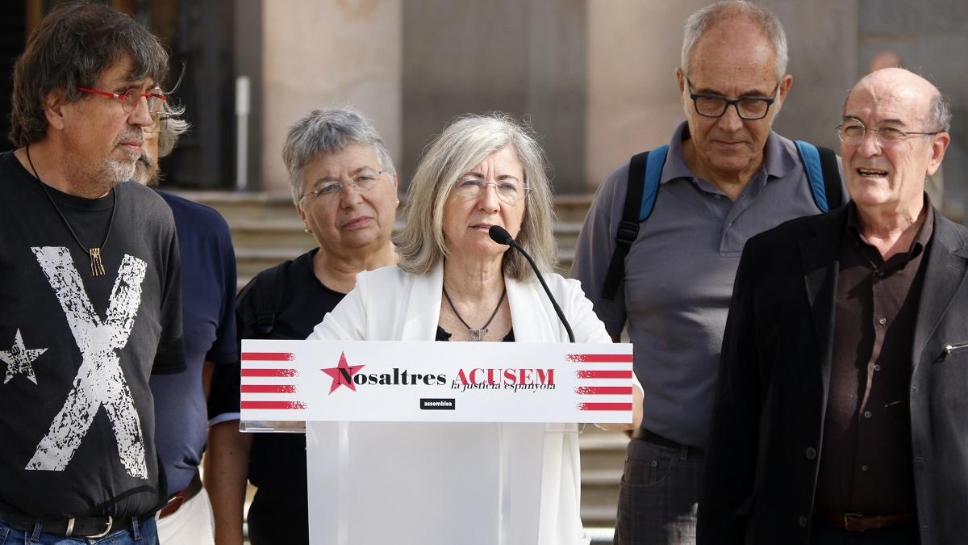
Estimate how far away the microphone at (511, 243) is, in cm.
585.9
